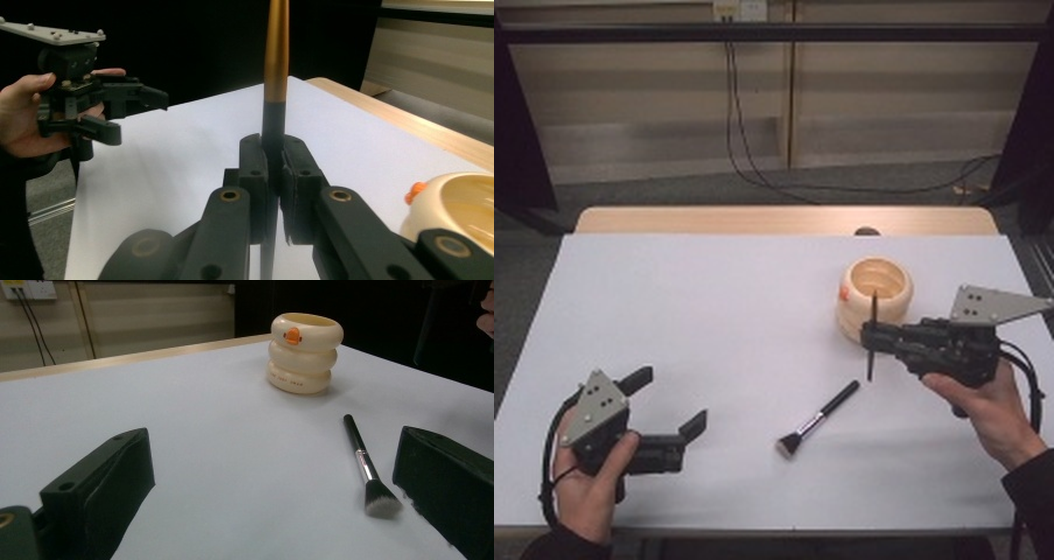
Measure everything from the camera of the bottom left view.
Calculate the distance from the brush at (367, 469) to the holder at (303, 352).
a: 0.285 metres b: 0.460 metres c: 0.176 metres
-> c
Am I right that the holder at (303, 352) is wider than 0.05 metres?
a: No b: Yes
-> b
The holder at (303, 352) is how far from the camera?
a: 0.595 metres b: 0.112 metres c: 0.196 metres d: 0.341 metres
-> d
